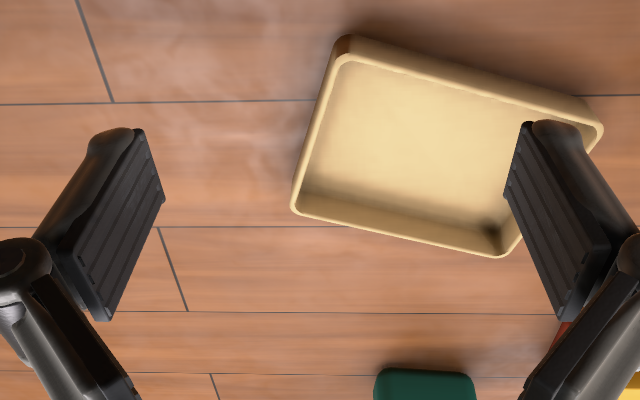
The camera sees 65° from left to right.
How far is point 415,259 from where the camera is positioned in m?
0.401

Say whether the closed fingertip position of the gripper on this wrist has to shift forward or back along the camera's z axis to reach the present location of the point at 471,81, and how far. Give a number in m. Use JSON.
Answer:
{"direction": "forward", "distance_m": 0.134}

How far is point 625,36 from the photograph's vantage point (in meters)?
0.274

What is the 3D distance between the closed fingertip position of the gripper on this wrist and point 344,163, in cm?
20.0

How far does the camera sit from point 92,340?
0.082 meters

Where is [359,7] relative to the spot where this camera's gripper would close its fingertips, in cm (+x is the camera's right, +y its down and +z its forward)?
(1.8, -9.3, 13.3)

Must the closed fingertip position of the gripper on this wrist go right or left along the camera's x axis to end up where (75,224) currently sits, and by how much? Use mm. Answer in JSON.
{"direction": "left", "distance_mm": 53}

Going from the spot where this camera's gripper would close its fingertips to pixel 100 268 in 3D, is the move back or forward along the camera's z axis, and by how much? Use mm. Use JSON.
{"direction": "back", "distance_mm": 29}

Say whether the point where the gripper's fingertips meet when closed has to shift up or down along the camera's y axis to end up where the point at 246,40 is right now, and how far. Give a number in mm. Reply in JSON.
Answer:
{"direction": "up", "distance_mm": 80}

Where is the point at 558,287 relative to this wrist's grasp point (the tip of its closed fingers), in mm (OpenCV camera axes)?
(49, 30, -28)

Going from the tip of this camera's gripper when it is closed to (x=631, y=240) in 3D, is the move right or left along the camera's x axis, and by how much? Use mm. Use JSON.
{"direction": "right", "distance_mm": 55}

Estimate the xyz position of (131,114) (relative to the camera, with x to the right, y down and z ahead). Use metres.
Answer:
(-0.121, -0.055, 0.320)

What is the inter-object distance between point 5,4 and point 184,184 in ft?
0.487

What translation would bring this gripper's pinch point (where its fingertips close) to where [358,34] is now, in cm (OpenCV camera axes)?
(1.9, -8.2, 14.3)

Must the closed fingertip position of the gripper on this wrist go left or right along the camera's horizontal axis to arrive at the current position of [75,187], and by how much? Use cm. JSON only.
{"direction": "left", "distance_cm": 5.8}

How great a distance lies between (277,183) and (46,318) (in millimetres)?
271

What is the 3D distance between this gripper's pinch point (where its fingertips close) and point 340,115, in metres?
0.179

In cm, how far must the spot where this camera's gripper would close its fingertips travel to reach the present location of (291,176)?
21.4

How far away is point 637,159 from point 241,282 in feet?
1.019

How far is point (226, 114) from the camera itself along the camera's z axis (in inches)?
12.49
